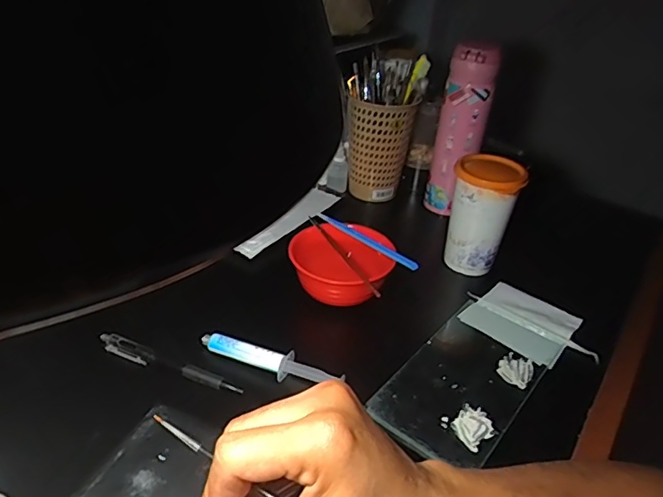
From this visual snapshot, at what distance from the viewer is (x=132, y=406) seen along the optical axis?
42.5cm

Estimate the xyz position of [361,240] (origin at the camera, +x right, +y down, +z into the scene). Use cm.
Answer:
(3.3, -0.9, 56.6)

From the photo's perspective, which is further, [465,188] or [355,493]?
[465,188]

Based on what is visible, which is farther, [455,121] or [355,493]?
[455,121]

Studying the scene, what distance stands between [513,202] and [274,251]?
26.6cm

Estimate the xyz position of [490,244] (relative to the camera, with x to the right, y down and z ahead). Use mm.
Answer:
(178, -4, 585)

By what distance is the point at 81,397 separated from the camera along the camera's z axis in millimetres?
435

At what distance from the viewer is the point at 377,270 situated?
1.815ft

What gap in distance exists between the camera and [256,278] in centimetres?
60.7

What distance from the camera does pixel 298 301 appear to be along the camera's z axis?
60.0 centimetres

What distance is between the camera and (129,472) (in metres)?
0.365

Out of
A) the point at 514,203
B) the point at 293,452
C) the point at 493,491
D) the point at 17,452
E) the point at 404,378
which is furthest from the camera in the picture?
the point at 514,203

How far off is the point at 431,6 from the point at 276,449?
1.097 m

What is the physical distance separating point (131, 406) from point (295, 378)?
135 mm

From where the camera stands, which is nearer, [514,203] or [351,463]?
[351,463]

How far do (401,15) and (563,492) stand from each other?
1.107 m

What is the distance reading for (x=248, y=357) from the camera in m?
0.467

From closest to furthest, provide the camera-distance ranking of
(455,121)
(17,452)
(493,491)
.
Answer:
(493,491) < (17,452) < (455,121)

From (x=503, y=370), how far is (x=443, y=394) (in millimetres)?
68

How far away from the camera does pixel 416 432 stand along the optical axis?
42.1cm

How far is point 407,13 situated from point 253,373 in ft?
3.195

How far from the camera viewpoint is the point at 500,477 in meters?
0.296

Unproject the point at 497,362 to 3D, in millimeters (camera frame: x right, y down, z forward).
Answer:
(155, 106, 490)
